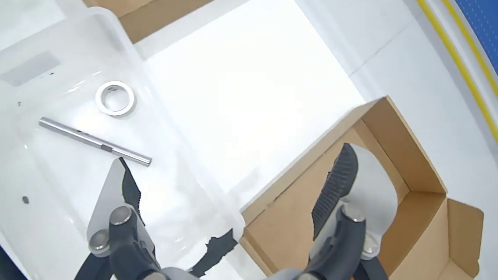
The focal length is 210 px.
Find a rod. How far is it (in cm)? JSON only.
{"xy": [95, 141], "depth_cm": 28.4}
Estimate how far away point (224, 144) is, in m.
0.334
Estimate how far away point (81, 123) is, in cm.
28.7
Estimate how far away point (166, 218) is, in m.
0.299
